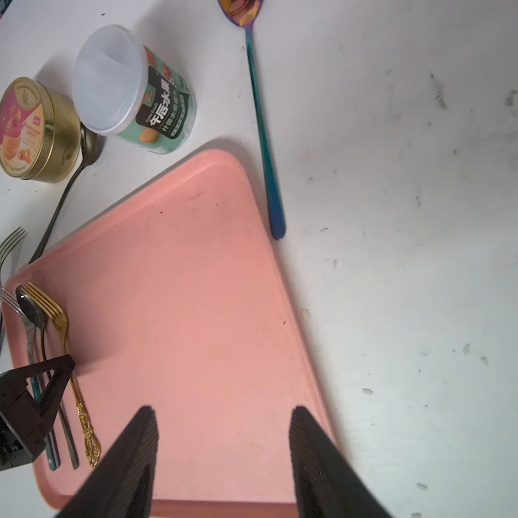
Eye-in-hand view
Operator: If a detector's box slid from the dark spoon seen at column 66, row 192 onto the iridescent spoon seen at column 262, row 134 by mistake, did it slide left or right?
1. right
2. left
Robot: 1
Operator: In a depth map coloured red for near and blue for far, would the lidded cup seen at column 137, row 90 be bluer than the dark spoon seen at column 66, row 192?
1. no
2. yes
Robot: 1
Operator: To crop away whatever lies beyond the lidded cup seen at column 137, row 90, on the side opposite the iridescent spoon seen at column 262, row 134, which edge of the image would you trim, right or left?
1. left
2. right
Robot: 1
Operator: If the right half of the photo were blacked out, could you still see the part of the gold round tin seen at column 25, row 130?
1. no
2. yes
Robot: 2
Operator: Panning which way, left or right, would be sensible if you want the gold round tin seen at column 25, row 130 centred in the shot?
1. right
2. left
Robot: 2
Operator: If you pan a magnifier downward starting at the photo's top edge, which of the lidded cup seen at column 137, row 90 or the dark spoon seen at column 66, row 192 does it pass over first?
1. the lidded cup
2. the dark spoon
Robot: 1
